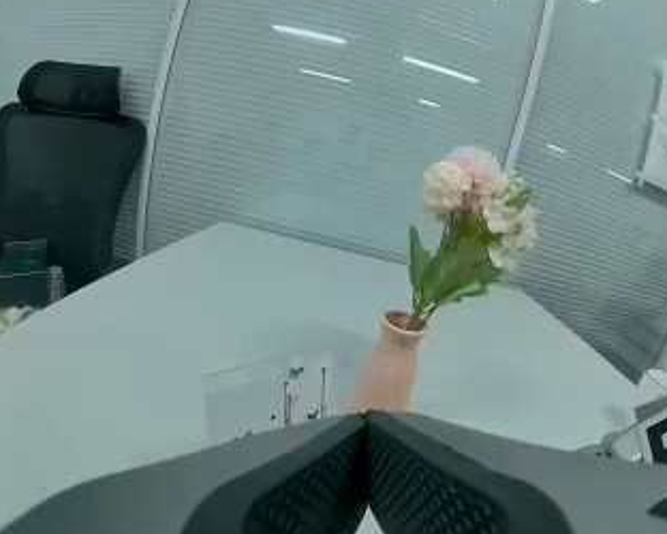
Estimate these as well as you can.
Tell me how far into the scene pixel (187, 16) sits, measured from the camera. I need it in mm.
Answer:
810 millimetres
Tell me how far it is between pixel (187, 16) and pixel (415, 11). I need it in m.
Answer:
0.703 metres
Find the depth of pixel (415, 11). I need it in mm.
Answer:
757 millimetres
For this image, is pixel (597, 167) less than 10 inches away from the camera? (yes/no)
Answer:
no
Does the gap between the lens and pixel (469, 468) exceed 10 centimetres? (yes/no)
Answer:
no
